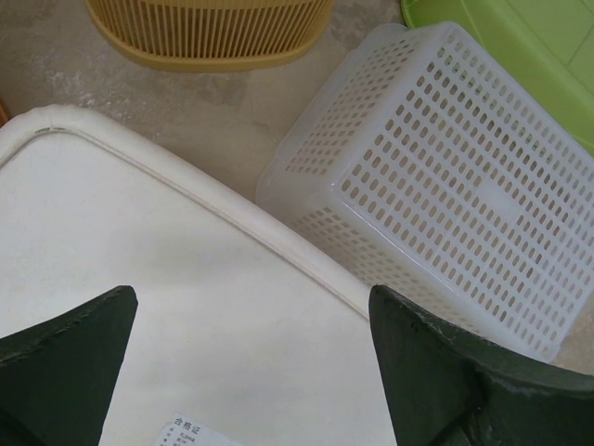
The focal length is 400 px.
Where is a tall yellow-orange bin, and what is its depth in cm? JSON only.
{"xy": [176, 34], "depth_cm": 33.1}
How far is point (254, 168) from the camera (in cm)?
40.9
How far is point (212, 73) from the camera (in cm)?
39.7
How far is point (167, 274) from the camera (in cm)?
20.6
